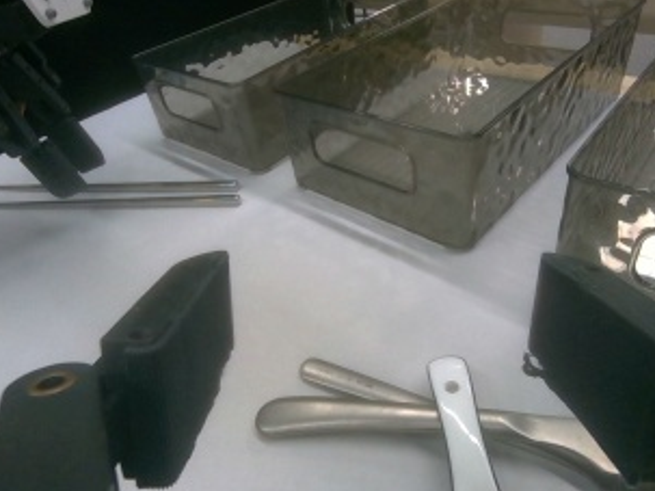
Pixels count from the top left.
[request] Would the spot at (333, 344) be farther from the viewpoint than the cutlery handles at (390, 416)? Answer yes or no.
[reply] Yes.
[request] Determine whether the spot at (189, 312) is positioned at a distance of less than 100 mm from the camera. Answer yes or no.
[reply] Yes.
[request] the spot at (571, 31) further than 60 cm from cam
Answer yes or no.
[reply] No.
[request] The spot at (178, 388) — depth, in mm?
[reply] ~73 mm.
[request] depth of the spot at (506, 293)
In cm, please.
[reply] ~25.1 cm.
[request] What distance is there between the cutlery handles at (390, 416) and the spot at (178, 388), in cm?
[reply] ~14.2 cm.
